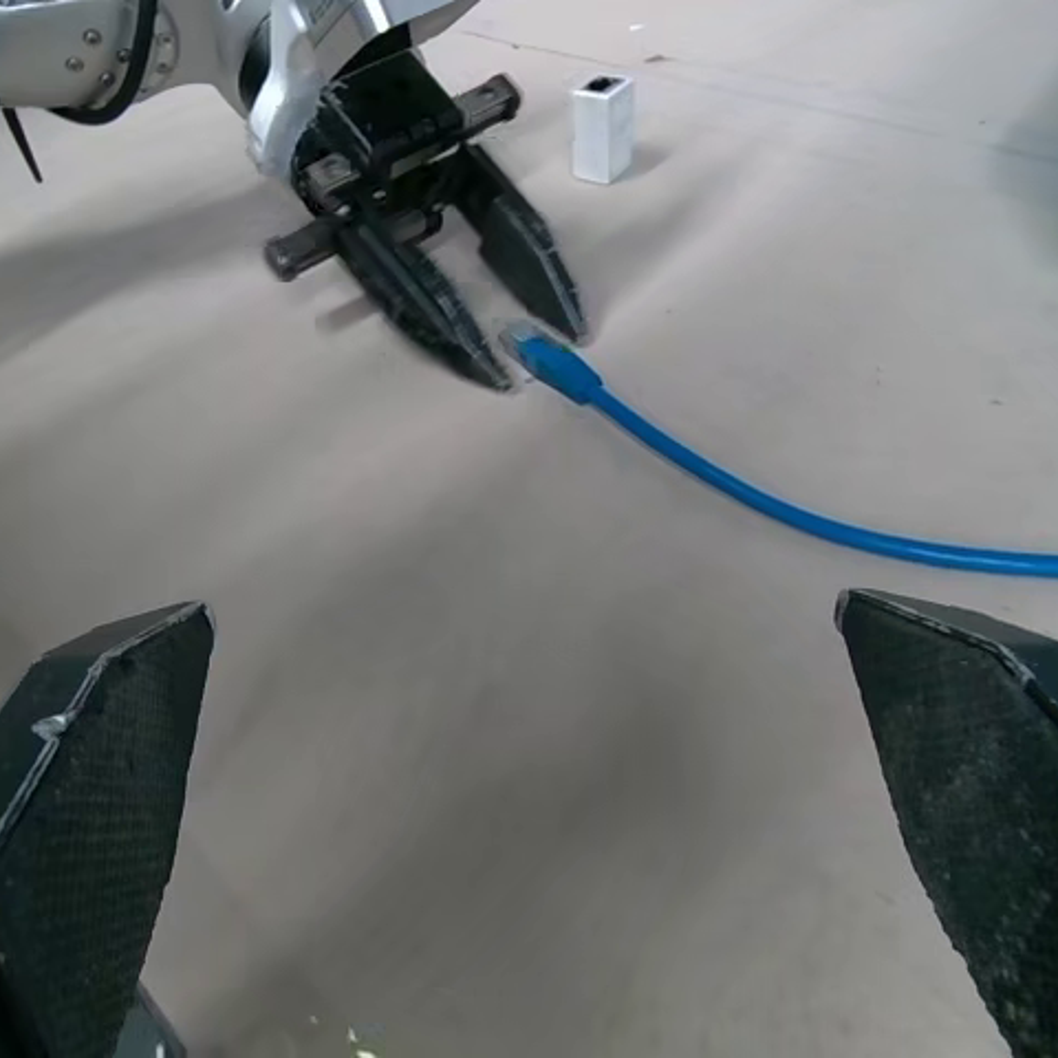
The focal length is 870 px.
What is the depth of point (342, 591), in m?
0.213
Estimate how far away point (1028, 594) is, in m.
0.183
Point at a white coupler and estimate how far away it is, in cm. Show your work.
Position in the image: (605, 131)
Opposite edges: (602, 76), (602, 184)
Span in the image = 184 - 76 = 108 px
True span ≈ 4.2 cm
Depth = focal length × true span / span in the image = 870 × 4.2 / 108 = 33.8 cm
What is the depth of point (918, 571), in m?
0.191
